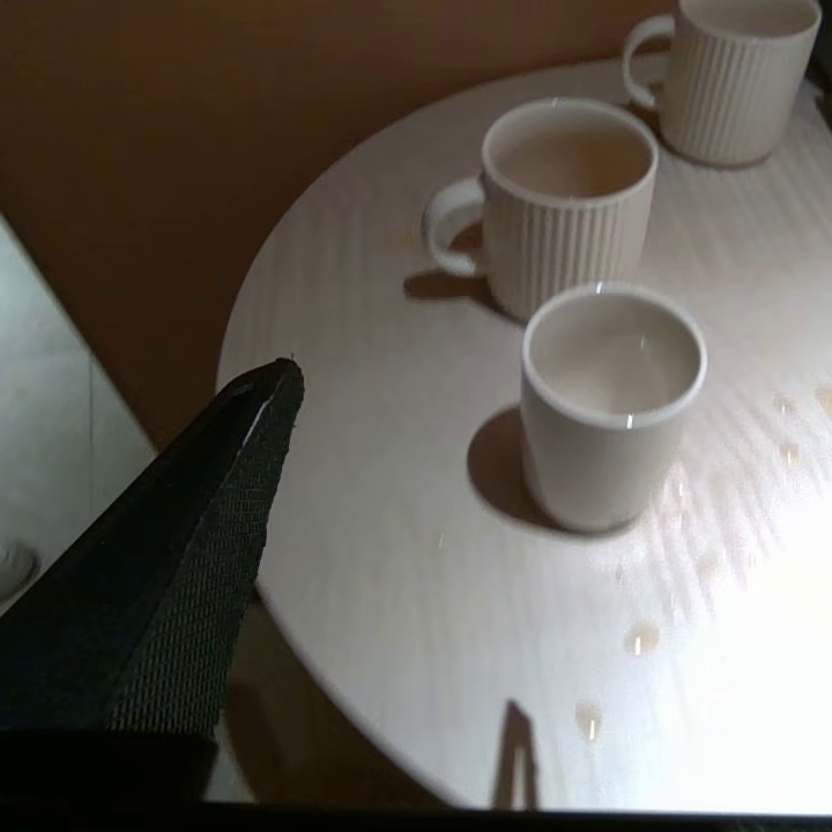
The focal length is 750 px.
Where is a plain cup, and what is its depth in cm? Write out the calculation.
Location: (613, 339)
Edge pixels: (610, 529), (615, 284)
Size in pixels = √((615 − 610)² + (529 − 284)²) = 245 px
True size ≈ 11.4 cm
Depth = focal length × true size ÷ size in pixels = 750 × 11.4 ÷ 245 = 34.9 cm
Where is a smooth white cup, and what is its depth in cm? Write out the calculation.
Location: (582, 134)
Edge pixels: (491, 288), (633, 116)
Size in pixels = √((633 − 491)² + (288 − 116)²) = 223 px
True size ≈ 12.3 cm
Depth = focal length × true size ÷ size in pixels = 750 × 12.3 ÷ 223 = 41.4 cm
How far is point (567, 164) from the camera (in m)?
0.438
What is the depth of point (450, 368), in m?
0.425
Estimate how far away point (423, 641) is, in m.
0.334
